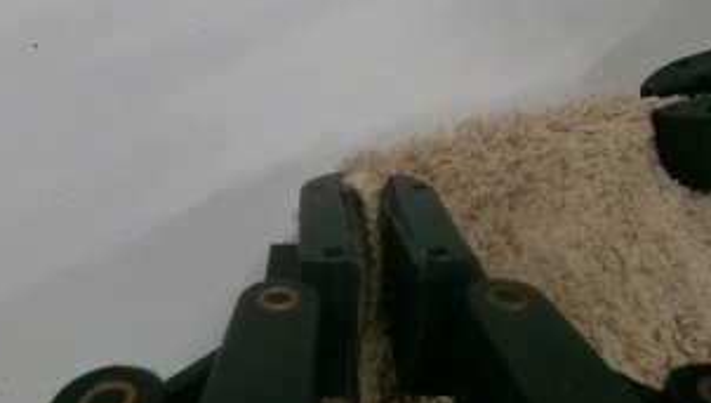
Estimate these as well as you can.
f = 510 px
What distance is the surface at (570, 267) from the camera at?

10.6cm

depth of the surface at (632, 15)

17.9cm

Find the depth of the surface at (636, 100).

13.2cm

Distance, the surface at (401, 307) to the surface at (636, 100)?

9.2cm

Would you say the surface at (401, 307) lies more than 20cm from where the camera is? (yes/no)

No

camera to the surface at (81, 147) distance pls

11.0cm

